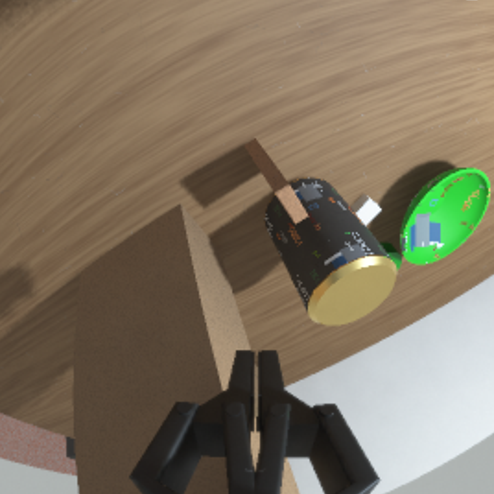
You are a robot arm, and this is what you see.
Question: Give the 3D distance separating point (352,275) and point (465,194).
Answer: 24.1 cm.

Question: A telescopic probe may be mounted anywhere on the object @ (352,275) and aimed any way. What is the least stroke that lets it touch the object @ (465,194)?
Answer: 6.4 cm.

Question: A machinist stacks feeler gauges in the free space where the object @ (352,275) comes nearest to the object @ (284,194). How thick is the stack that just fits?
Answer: 2.1 cm.

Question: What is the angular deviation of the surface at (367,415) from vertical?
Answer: 0 degrees.

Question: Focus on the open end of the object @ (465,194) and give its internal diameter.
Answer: 12.7 cm.

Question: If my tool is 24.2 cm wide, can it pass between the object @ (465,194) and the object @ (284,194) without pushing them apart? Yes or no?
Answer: No.

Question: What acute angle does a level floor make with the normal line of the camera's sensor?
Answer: 46 degrees.

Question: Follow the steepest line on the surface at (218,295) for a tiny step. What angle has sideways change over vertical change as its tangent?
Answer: 0 degrees.

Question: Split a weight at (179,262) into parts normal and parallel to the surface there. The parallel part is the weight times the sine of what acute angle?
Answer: 90 degrees.

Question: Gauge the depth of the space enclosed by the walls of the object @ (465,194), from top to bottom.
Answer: 3.6 cm.

